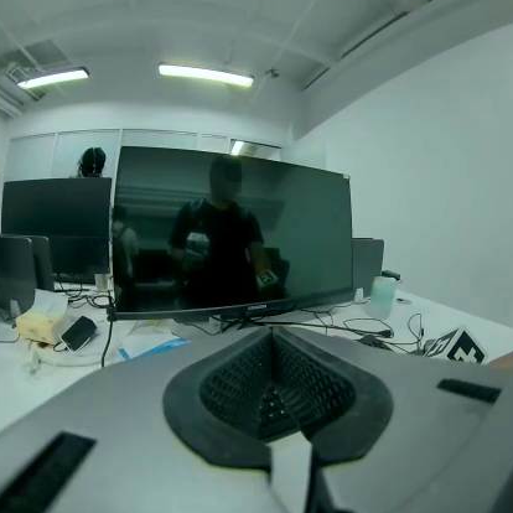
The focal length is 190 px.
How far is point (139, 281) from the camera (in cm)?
33.2
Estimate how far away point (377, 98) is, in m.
1.693
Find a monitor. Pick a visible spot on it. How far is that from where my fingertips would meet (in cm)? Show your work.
Where the fingertips would meet: at (285, 321), depth ≈ 11.0 cm
Monitor: at (214, 234), depth ≈ 39.8 cm
Ahead = object depth - fingertip depth = 39.8 - 11.0 = 28.8 cm
Right of the fingertips ≈ -13.3 cm
Down from the fingertips ≈ -5.5 cm
Straight-line distance = √(ahead² + right² + down²) = √(28.8² + (-13.3)² + (-5.5)²) = 32.2 cm
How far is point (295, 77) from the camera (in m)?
2.913
